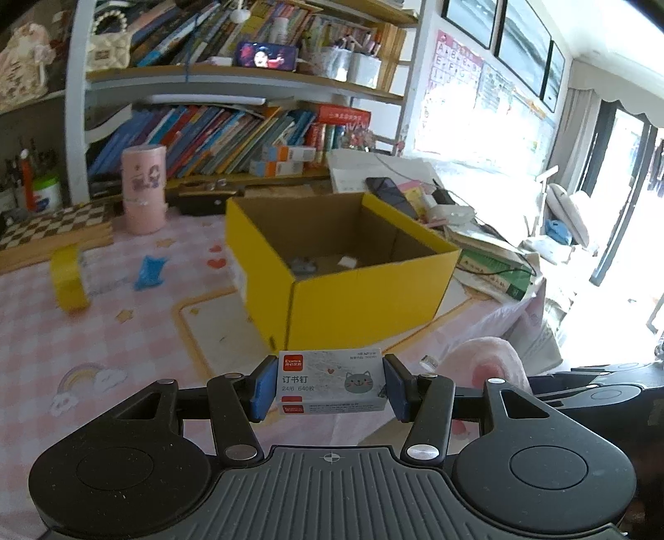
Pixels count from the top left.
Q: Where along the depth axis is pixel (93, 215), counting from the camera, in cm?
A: Approx. 45.2 cm.
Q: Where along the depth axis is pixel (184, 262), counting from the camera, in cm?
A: Approx. 45.8 cm.
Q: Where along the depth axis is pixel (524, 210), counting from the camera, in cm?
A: Approx. 206.6 cm.
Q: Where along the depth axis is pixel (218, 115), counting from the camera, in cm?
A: Approx. 66.3 cm.
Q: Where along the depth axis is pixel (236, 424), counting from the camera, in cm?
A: Approx. 7.0 cm.
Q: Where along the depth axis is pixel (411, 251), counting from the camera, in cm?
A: Approx. 44.9 cm.
